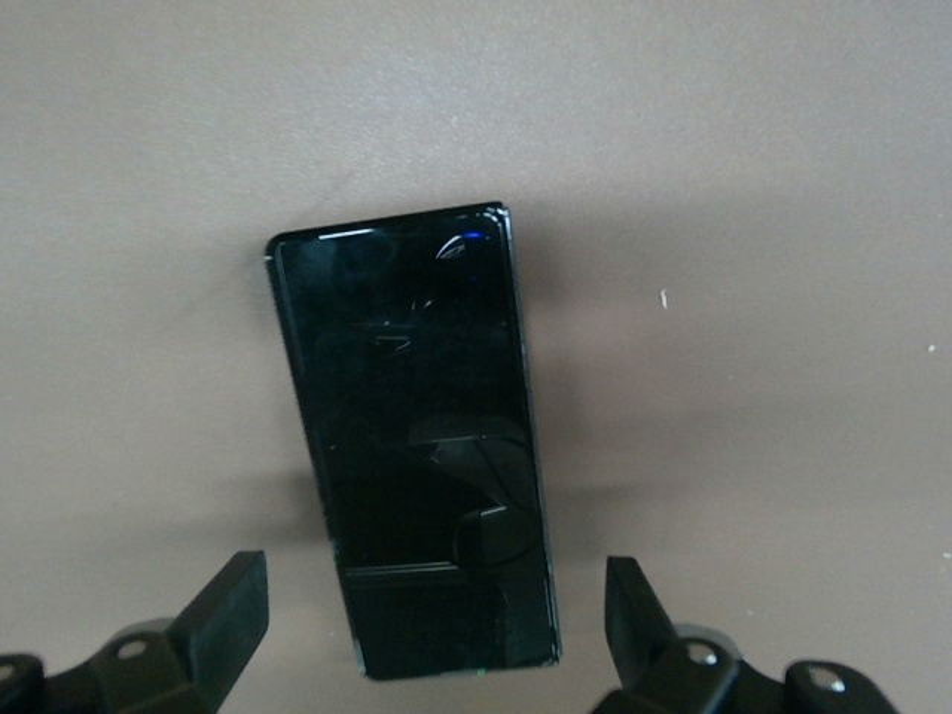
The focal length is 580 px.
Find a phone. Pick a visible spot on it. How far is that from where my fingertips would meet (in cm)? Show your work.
Where the fingertips would meet: at (441, 568), depth ~ 16.4 cm
Phone: at (405, 432), depth ~ 17.0 cm
Ahead = object depth - fingertip depth = 17.0 - 16.4 = 0.6 cm
Right of the fingertips ~ -1.1 cm
Down from the fingertips ~ -3.8 cm
Distance = sqrt(ahead**2 + right**2 + down**2) = sqrt(0.6**2 + (-1.1)**2 + (-3.8)**2) = 4.0 cm
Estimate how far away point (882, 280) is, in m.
0.177
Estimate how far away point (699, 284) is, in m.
0.177
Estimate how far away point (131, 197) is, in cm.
16.8
